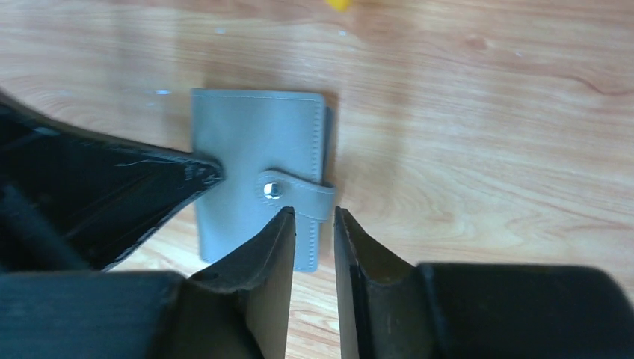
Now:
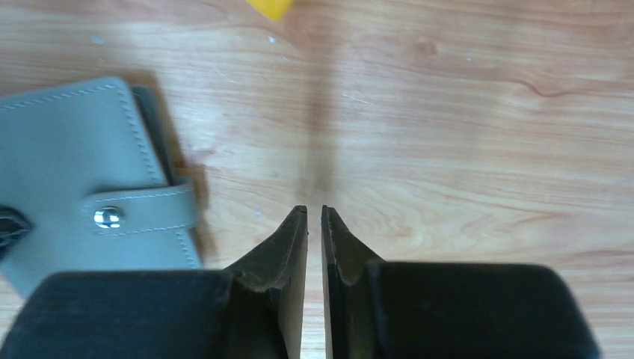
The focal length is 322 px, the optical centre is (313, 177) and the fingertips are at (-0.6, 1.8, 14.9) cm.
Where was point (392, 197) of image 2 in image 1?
[435, 181]
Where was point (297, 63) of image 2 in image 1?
[360, 52]
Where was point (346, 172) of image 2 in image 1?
[395, 152]
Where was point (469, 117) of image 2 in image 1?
[519, 110]
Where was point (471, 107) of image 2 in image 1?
[521, 100]
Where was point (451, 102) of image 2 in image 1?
[500, 94]
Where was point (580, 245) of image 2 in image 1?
out of view
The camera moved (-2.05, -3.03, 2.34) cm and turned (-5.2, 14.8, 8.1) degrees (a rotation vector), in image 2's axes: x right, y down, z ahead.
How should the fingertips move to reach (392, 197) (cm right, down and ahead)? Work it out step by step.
In image 1: (435, 181)
Lens distortion: small
Without the rotation = (435, 181) rotated by (5.2, -14.8, -8.1) degrees = (345, 142)
Disparity in y = 142 - 197 = -55 px
Pixels from centre = 142 - 177 = -35 px
Depth = (focal length * move down - pixels from centre * move ahead) / disparity = (322 * (-3.03) - (-35) * 2.34) / (-55) = (-975.66 - (-81.9)) / (-55) = -893.76 / (-55) = 16.3 cm
Right of the camera = (x - centre x) * depth / focal length = (392 - 313) * 16.3 / 322 = 4.0 cm
Down from the camera = (y - centre y) * depth / focal length = (197 - 177) * 16.3 / 322 = 1.0 cm
From the fingertips = (right, down, depth) - fingertips = (4.0, 1.0, 16.3) - (-0.6, 1.8, 14.9) = (4.6, -0.8, 1.4) cm
Would closing now pinch that exact spot? maybe
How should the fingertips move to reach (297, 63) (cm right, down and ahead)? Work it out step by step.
In image 1: (360, 52)
Lens distortion: small
Without the rotation = (360, 52) rotated by (5.2, -14.8, -8.1) degrees = (256, 17)
Disparity in y = 17 - 63 = -46 px
Pixels from centre = 17 - 177 = -160 px
Depth = (focal length * move down - pixels from centre * move ahead) / disparity = (322 * (-3.03) - (-160) * 2.34) / (-46) = (-975.66 - (-374.4)) / (-46) = -601.26 / (-46) = 13.1 cm
Right of the camera = (x - centre x) * depth / focal length = (297 - 313) * 13.1 / 322 = -0.7 cm
Down from the camera = (y - centre y) * depth / focal length = (63 - 177) * 13.1 / 322 = -4.6 cm
From the fingertips = (right, down, depth) - fingertips = (-0.7, -4.6, 13.1) - (-0.6, 1.8, 14.9) = (-0.1, -6.4, -1.8) cm
Would closing now pinch that exact spot? no
